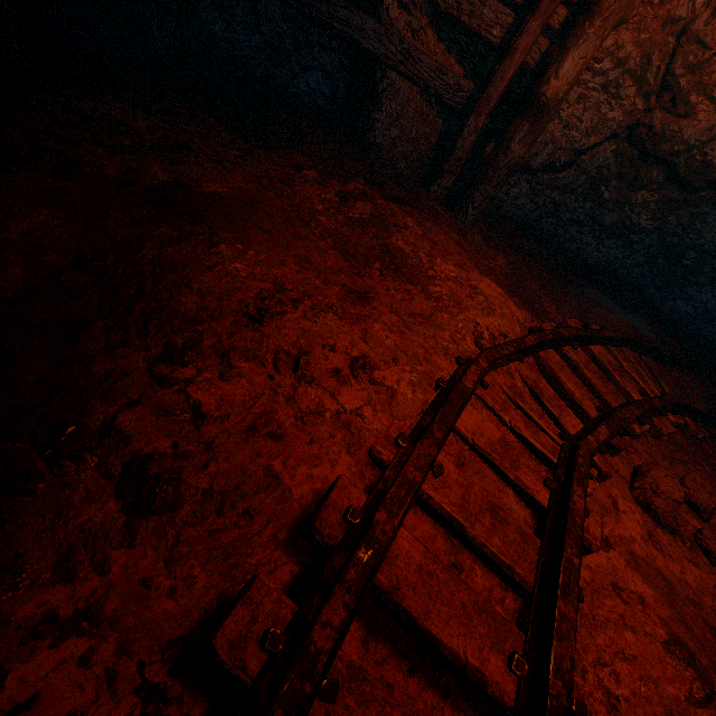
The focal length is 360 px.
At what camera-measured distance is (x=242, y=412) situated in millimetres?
1400

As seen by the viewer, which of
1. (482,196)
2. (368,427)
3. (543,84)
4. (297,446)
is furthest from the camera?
(482,196)

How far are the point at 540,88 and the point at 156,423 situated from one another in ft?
12.8

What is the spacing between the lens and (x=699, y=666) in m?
1.51

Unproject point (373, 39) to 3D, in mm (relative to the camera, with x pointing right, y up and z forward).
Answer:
(139, 2935, 3301)

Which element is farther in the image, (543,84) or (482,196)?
(482,196)

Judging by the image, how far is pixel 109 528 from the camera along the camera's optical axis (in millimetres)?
1081

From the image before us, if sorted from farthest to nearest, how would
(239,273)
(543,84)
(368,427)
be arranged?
(543,84)
(239,273)
(368,427)

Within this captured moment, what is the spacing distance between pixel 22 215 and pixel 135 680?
6.22ft

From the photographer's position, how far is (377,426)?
1.61 m

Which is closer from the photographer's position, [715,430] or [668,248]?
[715,430]

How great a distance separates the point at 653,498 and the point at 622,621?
929mm

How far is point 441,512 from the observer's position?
1.45 meters

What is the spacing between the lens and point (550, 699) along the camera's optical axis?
1.08 metres

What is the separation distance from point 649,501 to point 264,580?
2.34m

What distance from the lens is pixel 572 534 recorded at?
153 cm

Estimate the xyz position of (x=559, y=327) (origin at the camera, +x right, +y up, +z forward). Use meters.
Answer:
(1.68, 0.26, 2.97)

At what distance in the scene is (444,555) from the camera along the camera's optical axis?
1444 mm

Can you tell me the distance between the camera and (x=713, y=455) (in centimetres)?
289

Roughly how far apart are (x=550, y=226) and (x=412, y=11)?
3176 millimetres

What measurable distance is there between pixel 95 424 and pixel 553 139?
5.12m

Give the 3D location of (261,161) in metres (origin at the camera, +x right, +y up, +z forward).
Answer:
(-0.74, 1.50, 2.73)

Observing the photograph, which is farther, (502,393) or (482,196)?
(482,196)
